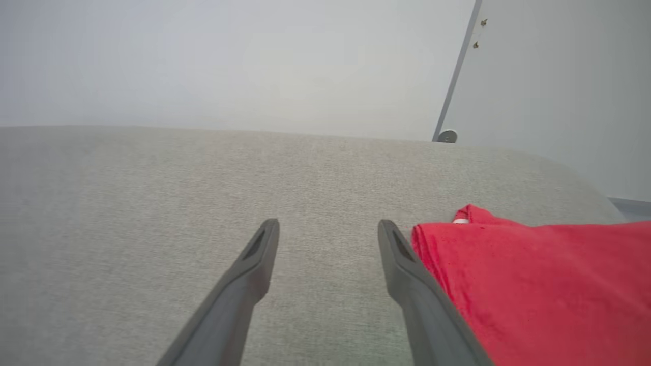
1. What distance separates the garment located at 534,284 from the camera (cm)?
15.5 cm.
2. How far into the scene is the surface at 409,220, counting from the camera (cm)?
23.4 cm.
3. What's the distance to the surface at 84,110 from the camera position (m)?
0.612 m.
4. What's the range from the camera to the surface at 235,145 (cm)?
34.2 cm.
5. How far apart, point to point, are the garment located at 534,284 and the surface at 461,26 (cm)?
44.7 cm.
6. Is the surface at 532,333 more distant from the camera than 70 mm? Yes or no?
Yes.
